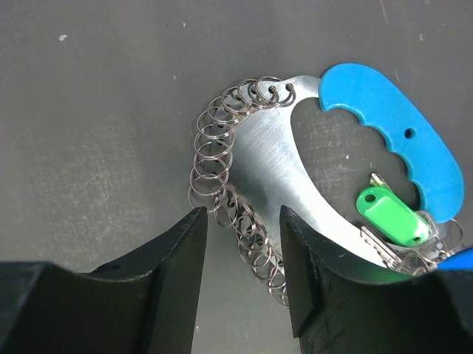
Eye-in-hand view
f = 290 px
If the image centre were the origin and the x-axis pointed left, would the blue handle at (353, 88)'s x value be positive or negative?
A: positive
B: negative
Answer: B
Printing this photo line by line beginning at the top, would the blue handle start printing later than the green tag at (383, 209)?
A: yes
B: no
Answer: B
In the camera's view, which way, right or left, should the blue handle be pushed to move it toward the gripper?
A: right
B: left
Answer: B
If a scanner read this picture from top to bottom, which of the green tag at (383, 209) or the blue handle would get scanned last?
A: the blue handle
B: the green tag
Answer: B
